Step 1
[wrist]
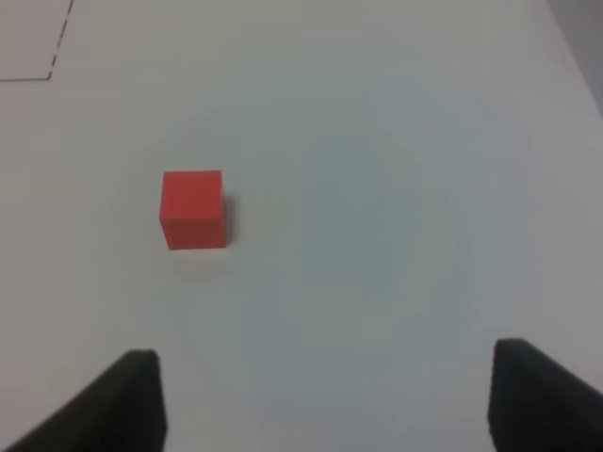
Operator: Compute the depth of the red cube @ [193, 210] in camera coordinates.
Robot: 15 inches
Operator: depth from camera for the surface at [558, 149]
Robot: 18 inches
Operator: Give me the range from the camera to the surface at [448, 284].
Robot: 15 inches
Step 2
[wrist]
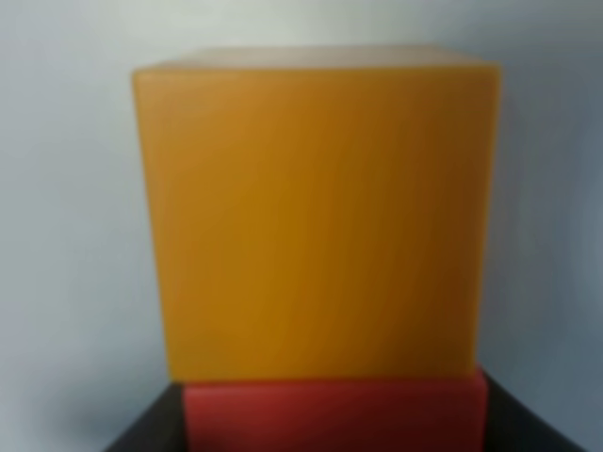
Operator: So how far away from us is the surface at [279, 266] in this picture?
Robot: 3 inches
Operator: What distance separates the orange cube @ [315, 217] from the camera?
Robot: 3 inches
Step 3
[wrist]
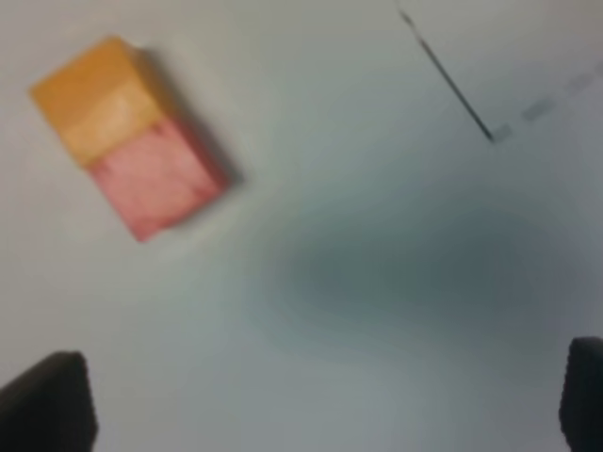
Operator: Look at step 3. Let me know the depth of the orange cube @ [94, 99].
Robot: 9 inches
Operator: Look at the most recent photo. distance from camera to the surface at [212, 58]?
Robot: 10 inches
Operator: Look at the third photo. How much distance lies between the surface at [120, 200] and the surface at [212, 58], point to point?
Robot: 3 inches
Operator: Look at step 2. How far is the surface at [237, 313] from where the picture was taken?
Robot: 3 inches
